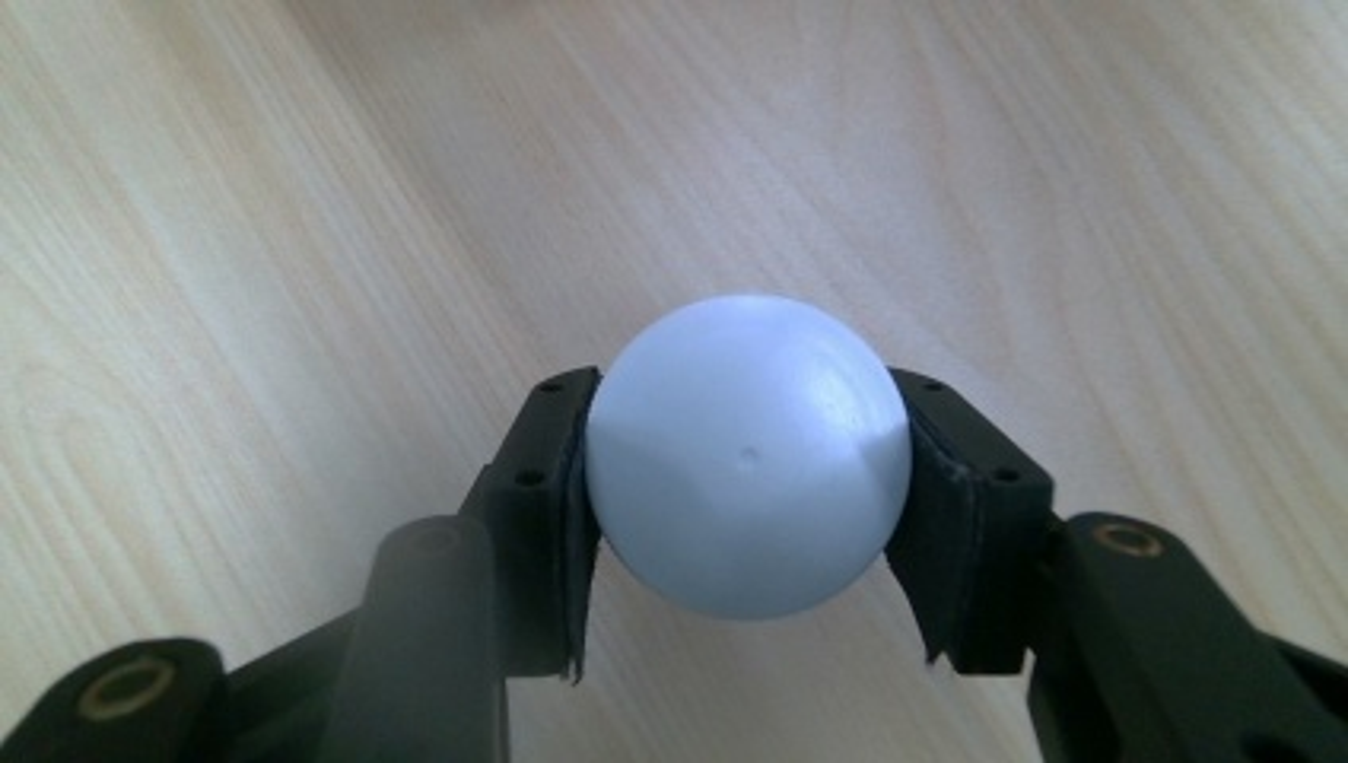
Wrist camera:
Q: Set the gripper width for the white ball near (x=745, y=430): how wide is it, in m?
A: It's about 0.040 meters across.
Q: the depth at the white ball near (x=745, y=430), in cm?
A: It's roughly 8.2 centimeters from the lens.
